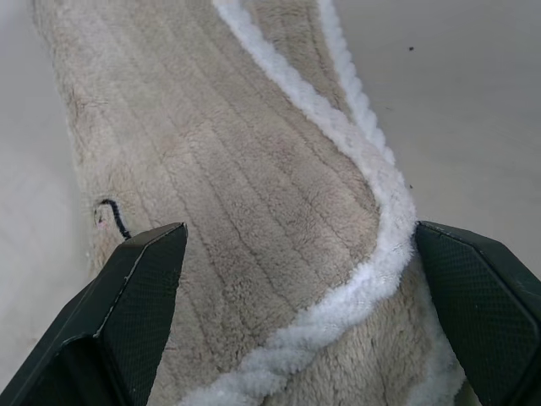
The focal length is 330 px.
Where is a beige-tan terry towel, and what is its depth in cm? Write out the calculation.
Pixel: (254, 194)
Edges: (91, 237), (396, 167)
Size in pixels = √((396 - 91)² + (237 - 167)²) = 313 px
Actual size ≈ 10.3 cm
Depth = focal length · actual size / size in pixels = 330 · 10.3 / 313 = 10.9 cm
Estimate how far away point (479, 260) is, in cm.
6.9
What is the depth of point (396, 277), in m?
0.09
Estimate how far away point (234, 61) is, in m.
0.13
